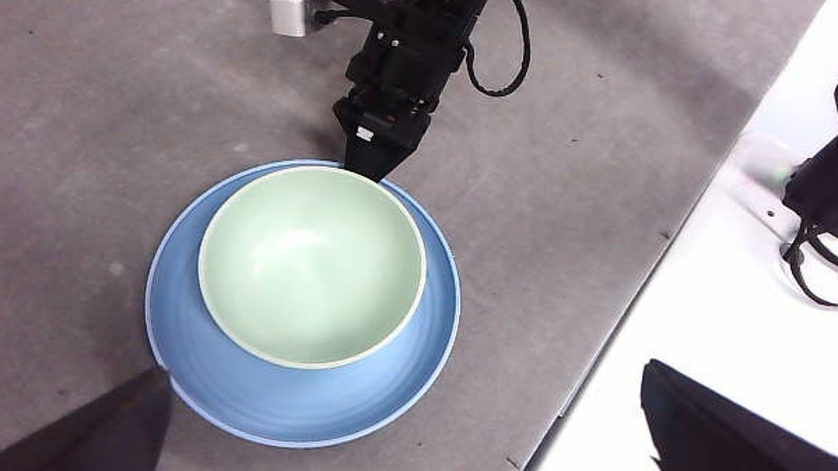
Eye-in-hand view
To be in the horizontal centre of the wrist-camera image, the blue plate at (x=260, y=401) would need to be nudged to the right.
The blue plate at (x=260, y=401) is the target; the vertical direction the green bowl at (x=312, y=259) needs to travel in the image is down.
Direction to move the gripper sideways, toward the green bowl at (x=312, y=259): left.
